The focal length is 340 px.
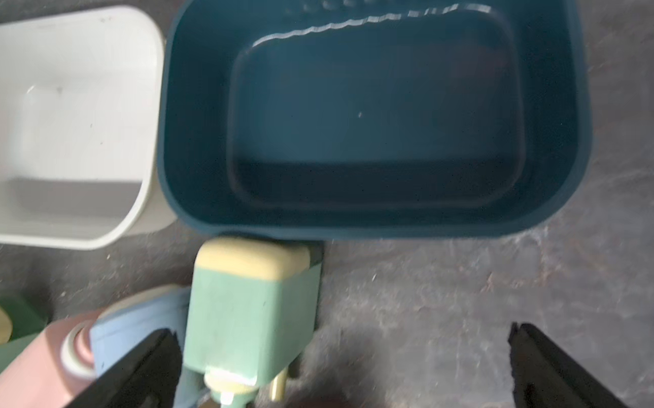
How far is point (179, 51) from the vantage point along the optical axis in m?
0.231

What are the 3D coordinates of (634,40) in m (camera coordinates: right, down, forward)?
(0.195, -0.097, 0.197)

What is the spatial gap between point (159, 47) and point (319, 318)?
0.210 m

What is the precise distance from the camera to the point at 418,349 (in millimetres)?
233

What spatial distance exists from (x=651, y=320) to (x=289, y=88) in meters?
0.269

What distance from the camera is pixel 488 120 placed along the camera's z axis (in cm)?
21.8

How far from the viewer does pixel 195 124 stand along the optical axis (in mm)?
246

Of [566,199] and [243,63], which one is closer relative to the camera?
[566,199]

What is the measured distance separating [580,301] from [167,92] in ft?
0.942

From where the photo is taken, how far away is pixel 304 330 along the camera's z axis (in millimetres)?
230

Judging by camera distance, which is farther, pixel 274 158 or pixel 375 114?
pixel 274 158

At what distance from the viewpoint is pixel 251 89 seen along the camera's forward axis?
0.276 meters

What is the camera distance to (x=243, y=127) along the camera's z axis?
0.907 feet

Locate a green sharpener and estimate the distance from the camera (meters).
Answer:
(250, 313), 0.184 meters

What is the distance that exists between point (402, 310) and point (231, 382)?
11.2cm

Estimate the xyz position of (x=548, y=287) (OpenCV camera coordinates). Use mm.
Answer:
(137, 47, 211)

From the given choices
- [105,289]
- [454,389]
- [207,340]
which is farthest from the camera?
[105,289]

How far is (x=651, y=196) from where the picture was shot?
0.195 metres
